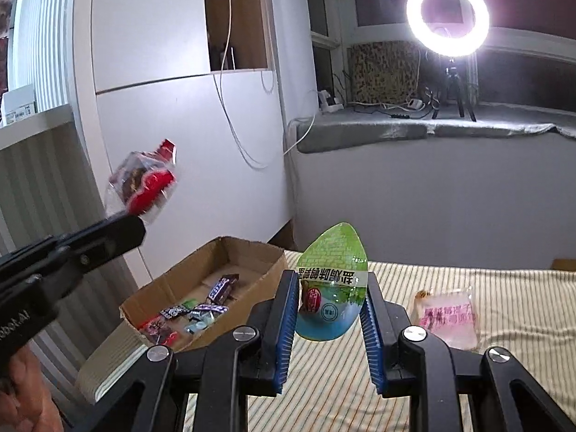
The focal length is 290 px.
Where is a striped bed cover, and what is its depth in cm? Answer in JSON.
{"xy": [531, 330], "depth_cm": 28.5}
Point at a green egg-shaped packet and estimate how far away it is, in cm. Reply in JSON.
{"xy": [331, 284], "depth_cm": 10.2}
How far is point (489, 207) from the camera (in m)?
0.762
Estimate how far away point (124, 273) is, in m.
0.433
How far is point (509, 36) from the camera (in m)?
1.040
